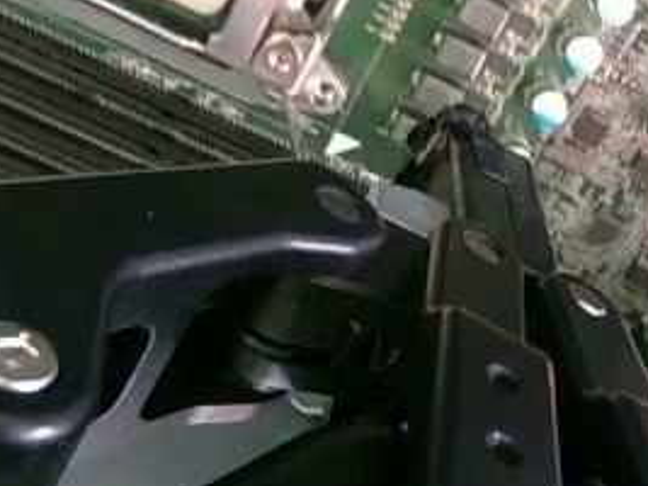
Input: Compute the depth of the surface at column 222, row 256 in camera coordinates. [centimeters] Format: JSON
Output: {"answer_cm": 9.9}
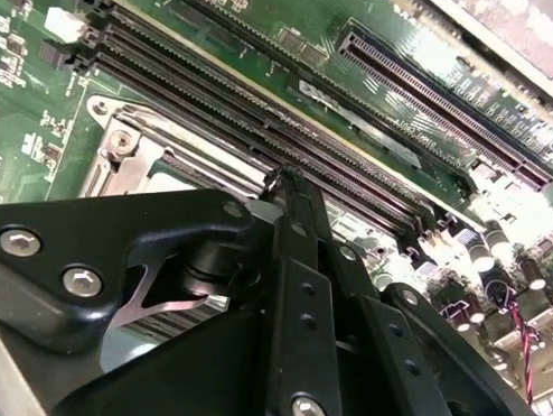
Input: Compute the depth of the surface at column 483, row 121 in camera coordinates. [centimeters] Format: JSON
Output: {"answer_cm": 14.7}
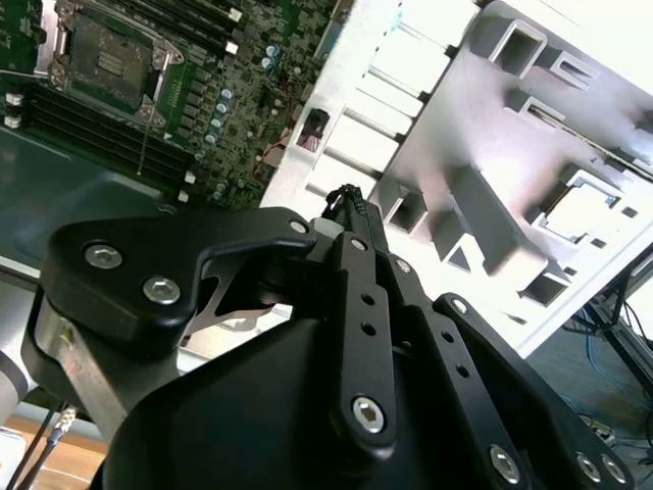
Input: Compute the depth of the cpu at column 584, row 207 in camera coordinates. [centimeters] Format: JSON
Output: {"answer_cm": 36.4}
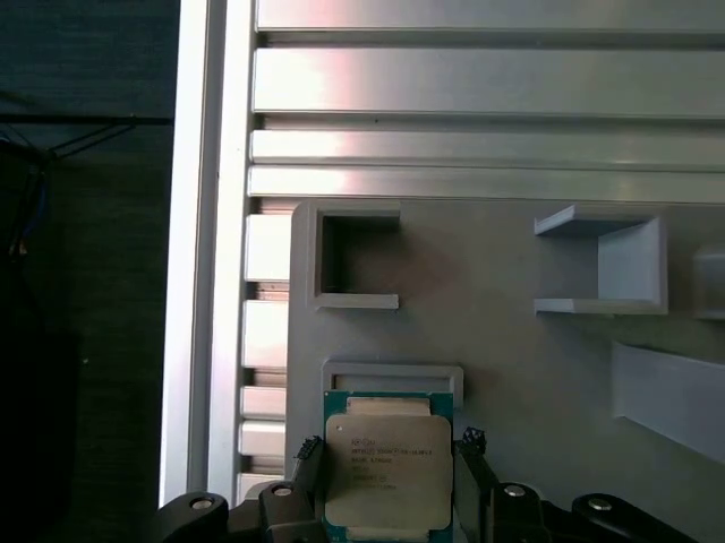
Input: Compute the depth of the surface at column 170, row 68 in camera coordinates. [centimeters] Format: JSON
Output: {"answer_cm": 106.9}
